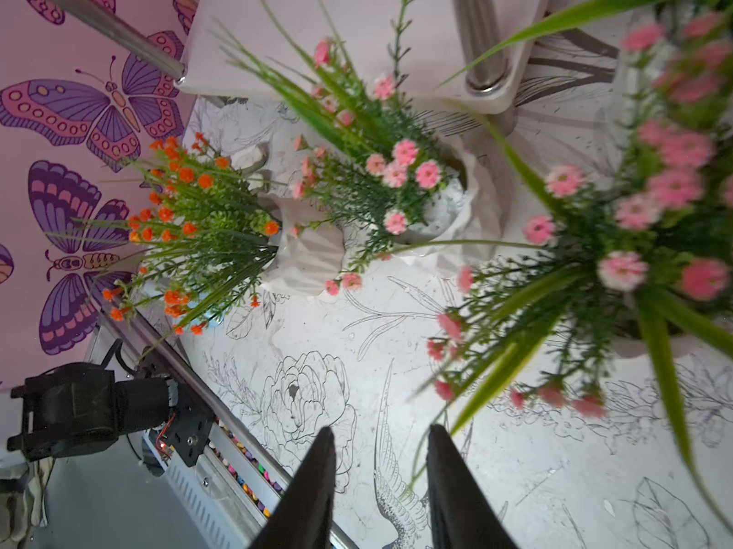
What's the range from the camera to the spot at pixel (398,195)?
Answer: ~5.9 inches
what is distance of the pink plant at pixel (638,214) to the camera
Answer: ~3.4 inches
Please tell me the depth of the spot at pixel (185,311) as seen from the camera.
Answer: ~8.8 inches
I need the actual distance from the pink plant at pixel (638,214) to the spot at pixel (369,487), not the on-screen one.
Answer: ~11.5 inches
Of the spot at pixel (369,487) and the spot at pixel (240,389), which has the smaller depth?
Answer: the spot at pixel (369,487)
